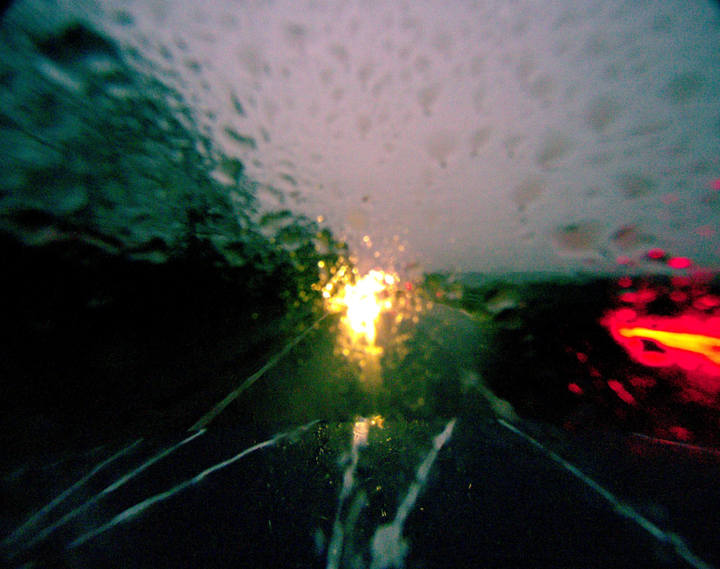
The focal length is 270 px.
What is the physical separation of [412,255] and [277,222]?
2766 centimetres

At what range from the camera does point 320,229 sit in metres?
49.5

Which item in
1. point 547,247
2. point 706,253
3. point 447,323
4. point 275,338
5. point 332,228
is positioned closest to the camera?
point 706,253

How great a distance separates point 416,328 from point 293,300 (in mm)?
21117

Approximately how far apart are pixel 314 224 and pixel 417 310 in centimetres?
3949

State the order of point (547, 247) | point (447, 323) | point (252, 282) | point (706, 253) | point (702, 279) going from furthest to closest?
1. point (252, 282)
2. point (447, 323)
3. point (547, 247)
4. point (702, 279)
5. point (706, 253)

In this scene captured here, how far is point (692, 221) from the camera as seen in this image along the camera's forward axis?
1466mm

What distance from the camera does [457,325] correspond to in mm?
9623

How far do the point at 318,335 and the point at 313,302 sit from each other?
57.7ft

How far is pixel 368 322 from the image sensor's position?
1076cm

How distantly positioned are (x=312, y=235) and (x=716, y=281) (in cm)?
4920

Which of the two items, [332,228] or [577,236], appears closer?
[577,236]

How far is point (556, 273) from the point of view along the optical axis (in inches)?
91.9

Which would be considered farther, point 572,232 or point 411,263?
point 411,263

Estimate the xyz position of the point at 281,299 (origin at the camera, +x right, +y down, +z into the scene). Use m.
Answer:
(-6.96, 1.35, 23.70)

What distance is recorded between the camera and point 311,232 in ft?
165

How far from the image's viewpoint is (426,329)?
880cm

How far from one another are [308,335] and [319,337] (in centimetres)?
76

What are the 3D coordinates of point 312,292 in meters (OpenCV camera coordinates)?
(-7.19, 1.27, 40.42)

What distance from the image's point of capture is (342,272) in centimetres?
6979

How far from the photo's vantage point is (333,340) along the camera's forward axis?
7.75m

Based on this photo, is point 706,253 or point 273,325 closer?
point 706,253

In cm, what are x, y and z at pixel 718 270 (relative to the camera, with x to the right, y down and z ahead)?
(218, -8, 160)
